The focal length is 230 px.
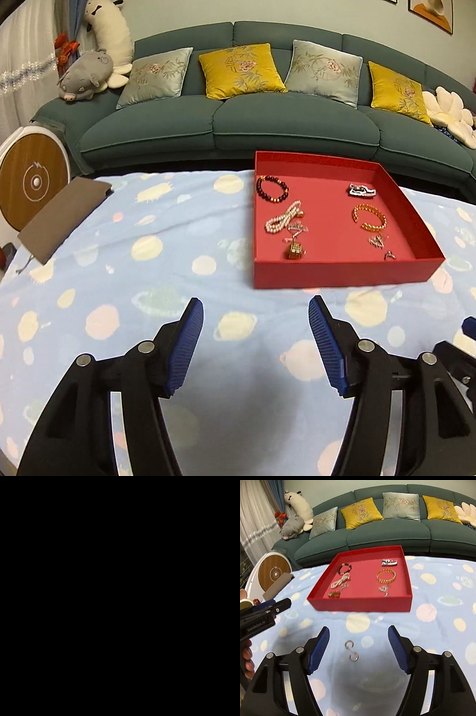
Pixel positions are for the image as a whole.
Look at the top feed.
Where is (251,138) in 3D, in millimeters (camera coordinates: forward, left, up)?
(823, -48, 388)

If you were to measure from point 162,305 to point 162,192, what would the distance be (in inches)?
8.48

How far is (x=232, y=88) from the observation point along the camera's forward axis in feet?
3.164

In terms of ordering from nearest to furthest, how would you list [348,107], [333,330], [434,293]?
[333,330] → [434,293] → [348,107]

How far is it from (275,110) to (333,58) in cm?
59.9

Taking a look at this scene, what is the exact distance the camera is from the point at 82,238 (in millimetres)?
309

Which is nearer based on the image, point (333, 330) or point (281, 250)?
point (333, 330)

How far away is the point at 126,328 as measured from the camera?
208mm

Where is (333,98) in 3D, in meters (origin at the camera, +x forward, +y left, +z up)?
(0.970, -0.488, 0.754)

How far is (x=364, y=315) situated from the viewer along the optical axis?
8.11 inches

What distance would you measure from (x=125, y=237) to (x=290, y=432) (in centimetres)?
31.2

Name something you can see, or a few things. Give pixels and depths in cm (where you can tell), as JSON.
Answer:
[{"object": "brown flat pouch", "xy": [63, 217], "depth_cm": 32.9}, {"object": "red tray", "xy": [339, 273], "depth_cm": 21.1}, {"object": "pearl strand", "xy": [283, 221]}, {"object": "dark bead bracelet", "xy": [272, 188]}, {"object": "gold bangle", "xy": [369, 219]}, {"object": "green sofa", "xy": [274, 121], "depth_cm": 78.9}]

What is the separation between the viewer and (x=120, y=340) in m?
0.198

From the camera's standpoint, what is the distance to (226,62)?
947 millimetres

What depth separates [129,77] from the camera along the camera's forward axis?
104.7 cm

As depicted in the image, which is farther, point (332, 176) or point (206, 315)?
point (332, 176)

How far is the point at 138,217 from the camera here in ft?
1.089

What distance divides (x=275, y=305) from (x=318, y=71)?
1.247 m
